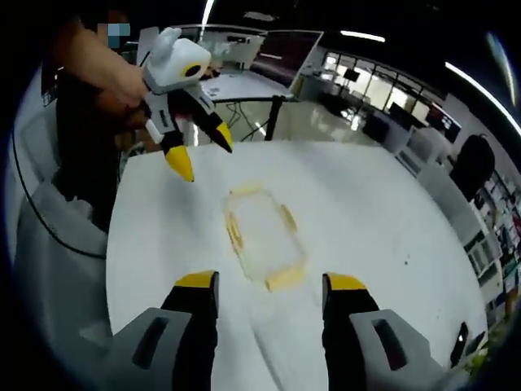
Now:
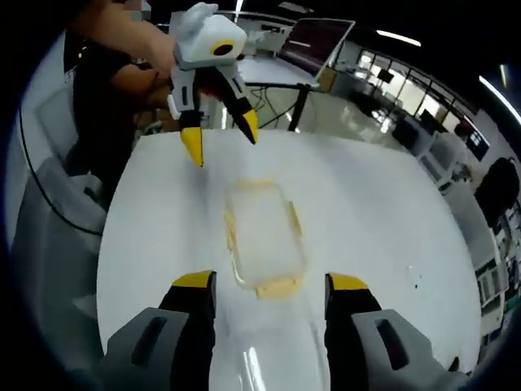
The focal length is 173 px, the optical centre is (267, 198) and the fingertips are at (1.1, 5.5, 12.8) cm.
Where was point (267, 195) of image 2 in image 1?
[259, 201]
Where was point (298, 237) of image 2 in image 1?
[294, 234]
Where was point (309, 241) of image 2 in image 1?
[304, 236]
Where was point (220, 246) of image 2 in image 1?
[225, 250]
